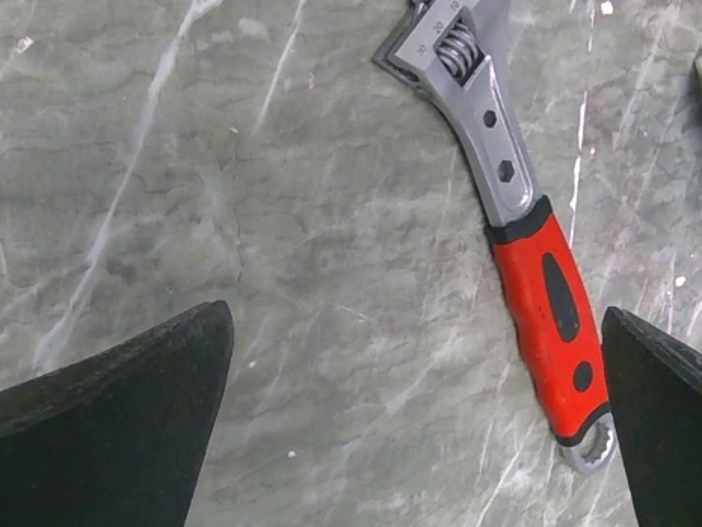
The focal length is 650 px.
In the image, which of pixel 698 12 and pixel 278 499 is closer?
pixel 278 499

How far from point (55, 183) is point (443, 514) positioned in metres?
0.186

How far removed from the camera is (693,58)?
0.295 meters

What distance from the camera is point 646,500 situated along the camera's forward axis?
0.367 ft

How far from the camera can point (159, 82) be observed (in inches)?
7.37

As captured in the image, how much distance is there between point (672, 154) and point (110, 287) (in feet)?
0.832

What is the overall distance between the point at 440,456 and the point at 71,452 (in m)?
0.187

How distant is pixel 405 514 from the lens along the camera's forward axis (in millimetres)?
253

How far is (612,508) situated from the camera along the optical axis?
1.039 ft

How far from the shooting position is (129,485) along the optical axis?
108 mm

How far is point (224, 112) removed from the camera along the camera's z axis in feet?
0.646

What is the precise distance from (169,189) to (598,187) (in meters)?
0.182

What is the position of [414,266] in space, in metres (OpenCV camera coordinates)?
(0.024, 0.001, 0.237)

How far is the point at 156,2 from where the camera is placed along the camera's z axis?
7.23 inches

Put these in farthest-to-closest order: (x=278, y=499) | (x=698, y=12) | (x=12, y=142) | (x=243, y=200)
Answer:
1. (x=698, y=12)
2. (x=278, y=499)
3. (x=243, y=200)
4. (x=12, y=142)

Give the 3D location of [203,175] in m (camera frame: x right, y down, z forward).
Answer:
(-0.042, -0.026, 0.197)

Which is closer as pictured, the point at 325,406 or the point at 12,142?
the point at 12,142

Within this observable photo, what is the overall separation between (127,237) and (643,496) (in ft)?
0.481

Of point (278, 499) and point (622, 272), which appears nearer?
point (278, 499)

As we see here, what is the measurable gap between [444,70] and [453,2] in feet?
0.072

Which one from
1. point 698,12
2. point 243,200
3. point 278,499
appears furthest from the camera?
point 698,12

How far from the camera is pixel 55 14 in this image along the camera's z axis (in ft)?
0.569

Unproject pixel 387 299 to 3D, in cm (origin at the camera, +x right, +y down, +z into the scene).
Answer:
(1.4, 1.3, 23.4)
